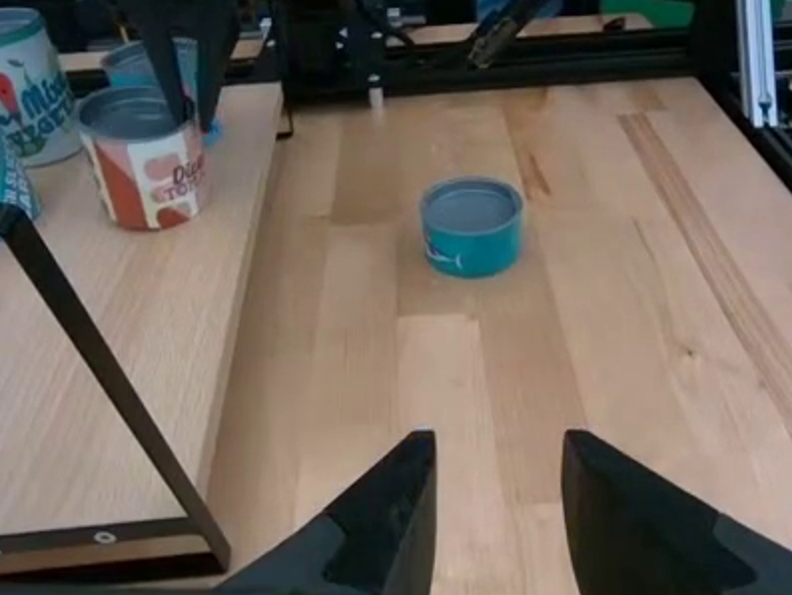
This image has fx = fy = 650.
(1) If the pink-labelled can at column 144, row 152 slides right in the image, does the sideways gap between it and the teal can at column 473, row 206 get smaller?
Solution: yes
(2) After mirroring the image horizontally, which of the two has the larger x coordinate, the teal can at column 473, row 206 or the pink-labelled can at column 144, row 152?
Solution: the pink-labelled can
